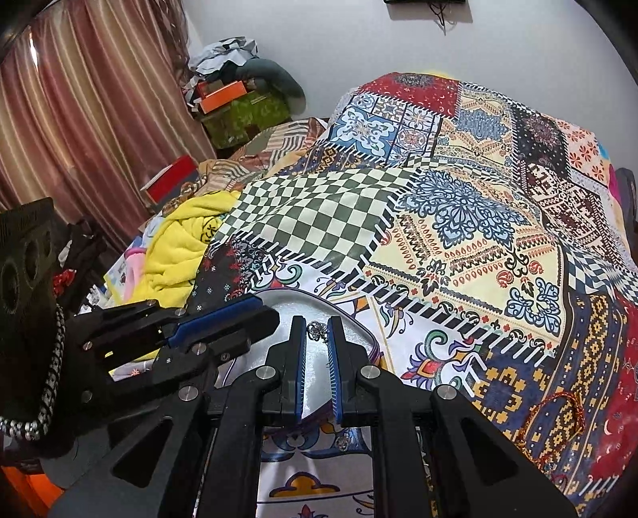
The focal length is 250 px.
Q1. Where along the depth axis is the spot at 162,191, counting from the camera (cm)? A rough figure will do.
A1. 95 centimetres

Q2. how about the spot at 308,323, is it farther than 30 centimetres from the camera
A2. no

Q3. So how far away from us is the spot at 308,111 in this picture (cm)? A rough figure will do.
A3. 152 centimetres

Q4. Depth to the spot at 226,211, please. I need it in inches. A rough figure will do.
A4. 18 inches

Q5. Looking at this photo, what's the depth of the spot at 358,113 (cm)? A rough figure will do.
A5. 46 centimetres

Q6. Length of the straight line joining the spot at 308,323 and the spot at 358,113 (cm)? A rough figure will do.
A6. 47 centimetres

